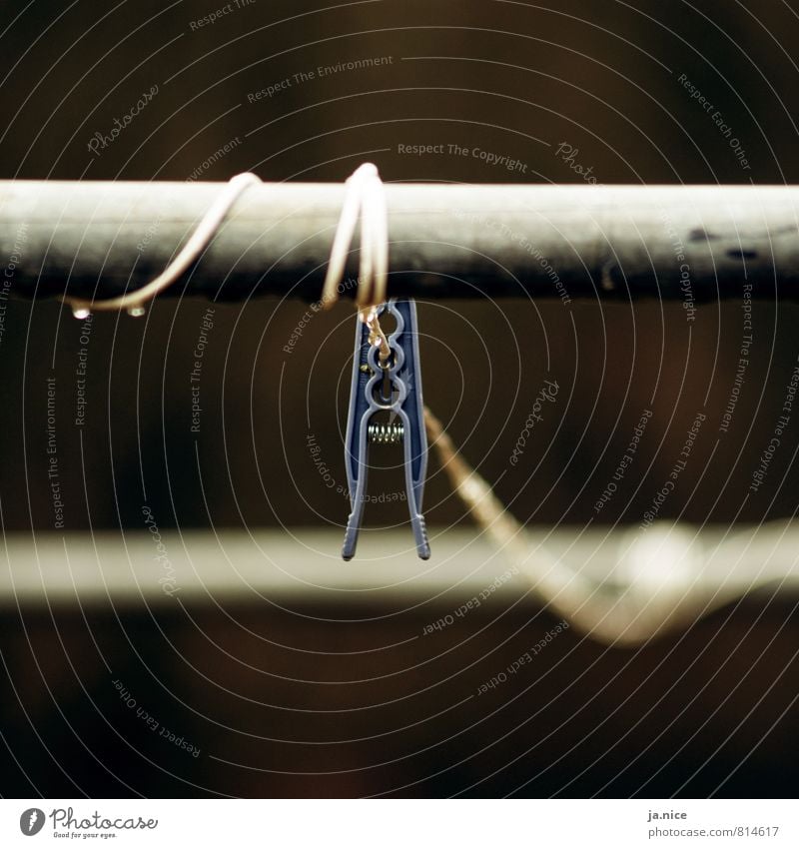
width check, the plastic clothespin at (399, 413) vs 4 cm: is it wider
No
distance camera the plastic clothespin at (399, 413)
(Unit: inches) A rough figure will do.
14 in
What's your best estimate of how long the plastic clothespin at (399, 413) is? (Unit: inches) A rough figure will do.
3 in
